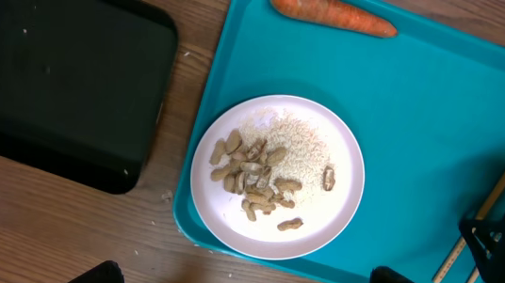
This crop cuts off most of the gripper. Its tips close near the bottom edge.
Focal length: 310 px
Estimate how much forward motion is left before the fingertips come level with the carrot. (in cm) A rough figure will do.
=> Around 25 centimeters
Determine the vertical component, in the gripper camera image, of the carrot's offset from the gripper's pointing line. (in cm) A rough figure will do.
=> Up 8 centimeters
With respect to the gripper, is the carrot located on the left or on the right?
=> Right
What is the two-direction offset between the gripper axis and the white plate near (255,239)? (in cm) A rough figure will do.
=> Right 1 centimeter, then down 16 centimeters
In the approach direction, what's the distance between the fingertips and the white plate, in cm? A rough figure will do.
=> Around 22 centimeters
